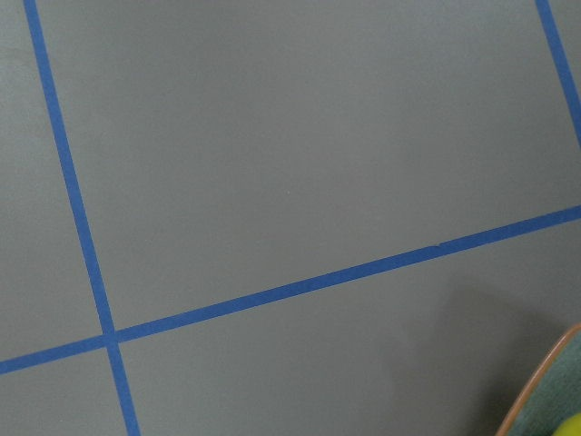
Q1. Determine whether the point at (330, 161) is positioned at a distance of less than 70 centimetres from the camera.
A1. Yep

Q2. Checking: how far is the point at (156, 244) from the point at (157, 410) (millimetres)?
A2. 131 millimetres

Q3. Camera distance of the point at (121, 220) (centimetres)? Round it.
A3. 34 centimetres

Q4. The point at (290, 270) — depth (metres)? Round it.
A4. 0.33 metres

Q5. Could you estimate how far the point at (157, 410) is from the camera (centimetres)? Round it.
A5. 33 centimetres

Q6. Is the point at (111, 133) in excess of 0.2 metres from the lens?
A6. Yep

